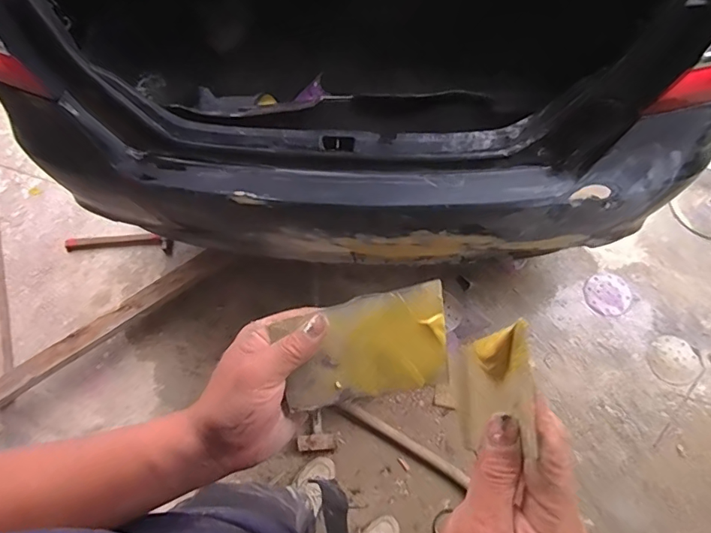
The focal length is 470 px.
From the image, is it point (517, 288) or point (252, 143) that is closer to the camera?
point (252, 143)

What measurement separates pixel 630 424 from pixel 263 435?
1401mm

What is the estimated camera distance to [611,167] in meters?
0.950

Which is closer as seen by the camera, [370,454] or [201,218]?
[201,218]

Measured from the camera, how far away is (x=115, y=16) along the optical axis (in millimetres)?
1111

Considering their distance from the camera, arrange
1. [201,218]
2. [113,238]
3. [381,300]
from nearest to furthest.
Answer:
1. [381,300]
2. [201,218]
3. [113,238]

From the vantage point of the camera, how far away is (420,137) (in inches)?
38.80

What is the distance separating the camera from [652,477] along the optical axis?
1.351 metres

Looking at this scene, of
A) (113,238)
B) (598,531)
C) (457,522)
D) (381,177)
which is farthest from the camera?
(113,238)

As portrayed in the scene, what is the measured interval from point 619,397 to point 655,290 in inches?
14.35

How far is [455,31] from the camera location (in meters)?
1.576

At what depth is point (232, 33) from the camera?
1.271 m

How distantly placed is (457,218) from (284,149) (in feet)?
1.303

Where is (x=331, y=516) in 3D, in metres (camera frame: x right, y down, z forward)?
(-0.023, 0.231, 0.436)

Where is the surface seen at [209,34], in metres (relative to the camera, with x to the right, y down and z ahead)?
(-0.394, -0.621, 1.252)

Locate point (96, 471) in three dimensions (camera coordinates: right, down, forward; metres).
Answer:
(-0.194, 0.153, 0.346)

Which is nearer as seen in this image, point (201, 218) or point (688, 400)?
point (201, 218)

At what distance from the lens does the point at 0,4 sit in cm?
81.9

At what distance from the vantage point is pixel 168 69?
128.4 centimetres

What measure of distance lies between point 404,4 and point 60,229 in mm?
1482

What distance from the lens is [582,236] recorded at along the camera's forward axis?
1.134 metres

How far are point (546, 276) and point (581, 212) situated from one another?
1.974 feet

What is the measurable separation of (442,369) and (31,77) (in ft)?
3.879
